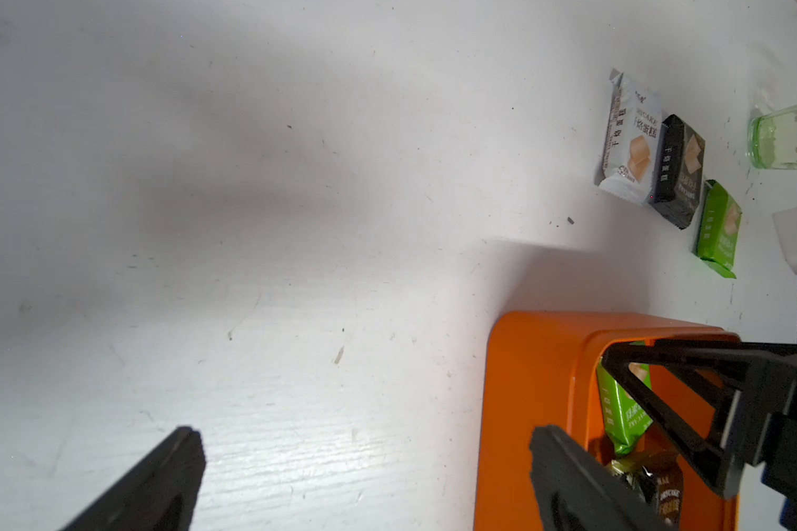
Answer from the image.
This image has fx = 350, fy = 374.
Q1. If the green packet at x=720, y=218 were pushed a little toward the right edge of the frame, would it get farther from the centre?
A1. Yes

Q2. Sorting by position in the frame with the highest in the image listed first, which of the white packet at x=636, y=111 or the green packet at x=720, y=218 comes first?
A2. The white packet

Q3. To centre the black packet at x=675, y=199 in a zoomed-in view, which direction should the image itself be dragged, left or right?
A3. Left

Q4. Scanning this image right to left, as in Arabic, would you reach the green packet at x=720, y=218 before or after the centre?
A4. Before

